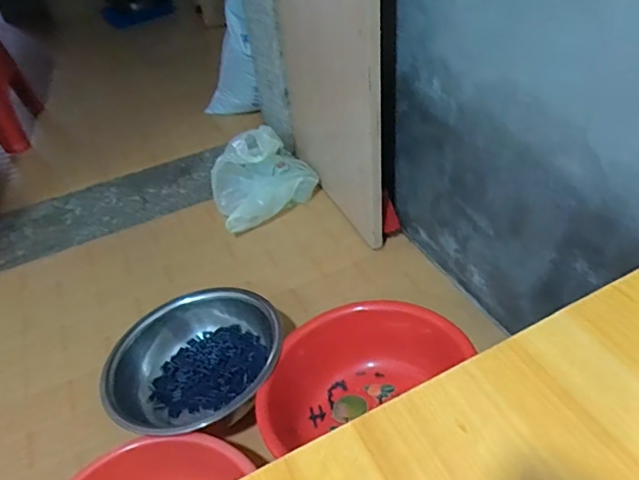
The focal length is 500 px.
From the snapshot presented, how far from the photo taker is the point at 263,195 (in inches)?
50.42

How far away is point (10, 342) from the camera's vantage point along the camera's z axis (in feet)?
3.511

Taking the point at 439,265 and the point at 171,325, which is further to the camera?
the point at 439,265

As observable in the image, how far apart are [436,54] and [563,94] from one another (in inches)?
11.10

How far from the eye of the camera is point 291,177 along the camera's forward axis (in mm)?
1316

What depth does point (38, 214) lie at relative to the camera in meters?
1.375

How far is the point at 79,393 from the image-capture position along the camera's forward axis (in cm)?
98.8

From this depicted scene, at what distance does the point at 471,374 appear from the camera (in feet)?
1.296

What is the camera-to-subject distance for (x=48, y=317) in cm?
112.2

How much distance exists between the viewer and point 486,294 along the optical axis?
1.036 meters

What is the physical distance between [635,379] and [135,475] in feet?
2.279

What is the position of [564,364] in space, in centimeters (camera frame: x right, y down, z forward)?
(19.2, 9.8, 39.6)

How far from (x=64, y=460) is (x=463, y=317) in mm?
785

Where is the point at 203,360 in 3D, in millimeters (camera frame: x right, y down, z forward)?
(-228, 238, 992)

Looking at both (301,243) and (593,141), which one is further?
(301,243)

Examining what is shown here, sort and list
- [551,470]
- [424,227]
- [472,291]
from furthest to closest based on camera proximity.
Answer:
[424,227]
[472,291]
[551,470]

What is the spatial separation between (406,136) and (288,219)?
397mm

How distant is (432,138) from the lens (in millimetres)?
1025

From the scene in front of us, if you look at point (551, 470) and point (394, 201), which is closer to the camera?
point (551, 470)

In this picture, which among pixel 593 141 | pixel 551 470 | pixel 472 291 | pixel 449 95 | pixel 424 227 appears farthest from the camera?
pixel 424 227

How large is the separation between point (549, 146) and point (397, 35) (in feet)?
1.308

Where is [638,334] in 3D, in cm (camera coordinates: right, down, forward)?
(26.3, 7.8, 41.7)

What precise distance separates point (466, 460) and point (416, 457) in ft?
0.111
